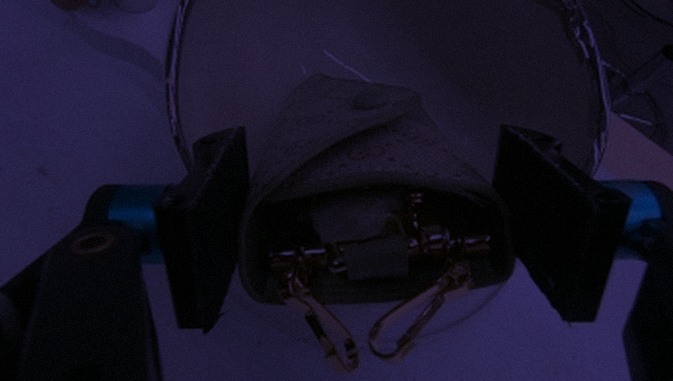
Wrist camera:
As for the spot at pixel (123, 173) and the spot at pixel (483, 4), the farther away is the spot at pixel (123, 173).
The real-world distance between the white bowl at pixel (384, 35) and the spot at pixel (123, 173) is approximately 12.5 cm.
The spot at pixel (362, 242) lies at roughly 8.9 cm from the camera.
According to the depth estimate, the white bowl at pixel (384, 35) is 15.9 cm from the camera.
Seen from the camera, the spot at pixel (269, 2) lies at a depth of 14.7 cm.
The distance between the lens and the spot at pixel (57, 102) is 19.2 cm.
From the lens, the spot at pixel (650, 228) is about 7.4 cm away.
